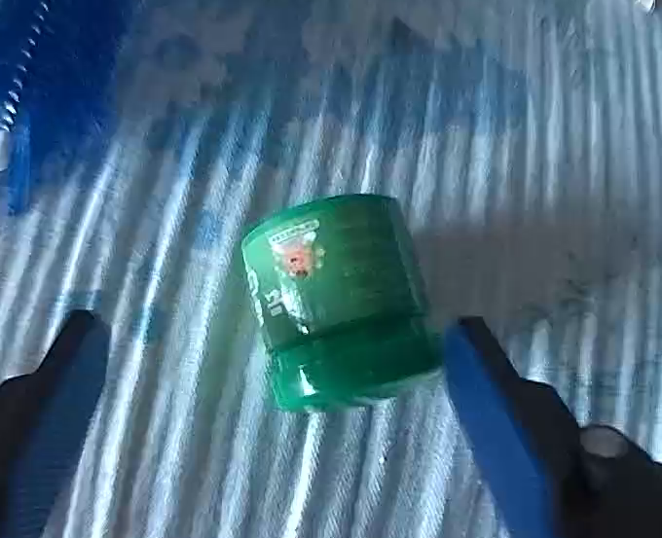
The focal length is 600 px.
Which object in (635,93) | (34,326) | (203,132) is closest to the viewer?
(34,326)

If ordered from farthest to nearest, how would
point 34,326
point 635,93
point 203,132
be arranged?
point 635,93
point 203,132
point 34,326

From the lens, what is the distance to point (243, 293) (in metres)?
0.16

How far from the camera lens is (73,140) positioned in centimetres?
16.3

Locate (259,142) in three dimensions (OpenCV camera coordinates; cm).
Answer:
(-2.1, -3.7, 17.1)

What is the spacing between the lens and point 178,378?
15.1cm

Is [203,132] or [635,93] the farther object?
[635,93]

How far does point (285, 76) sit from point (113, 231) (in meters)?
0.07

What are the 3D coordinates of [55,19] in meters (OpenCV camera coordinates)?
(-0.087, -0.077, 0.162)

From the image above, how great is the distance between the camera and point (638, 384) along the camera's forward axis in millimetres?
167

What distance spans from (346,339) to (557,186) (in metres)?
0.10

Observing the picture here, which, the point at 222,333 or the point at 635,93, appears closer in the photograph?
the point at 222,333

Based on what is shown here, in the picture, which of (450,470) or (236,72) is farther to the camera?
(236,72)

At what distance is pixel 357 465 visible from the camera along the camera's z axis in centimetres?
15.1

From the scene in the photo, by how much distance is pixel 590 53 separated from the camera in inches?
7.87

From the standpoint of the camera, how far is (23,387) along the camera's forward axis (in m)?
0.09

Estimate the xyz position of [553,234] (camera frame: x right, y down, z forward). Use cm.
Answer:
(6.9, -0.9, 17.7)

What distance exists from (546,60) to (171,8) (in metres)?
0.13

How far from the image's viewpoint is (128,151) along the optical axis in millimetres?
165

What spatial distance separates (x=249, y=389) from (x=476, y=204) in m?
0.09

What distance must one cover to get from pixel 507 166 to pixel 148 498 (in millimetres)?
141

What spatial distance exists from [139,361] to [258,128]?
7.5 cm

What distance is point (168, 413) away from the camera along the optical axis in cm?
14.8
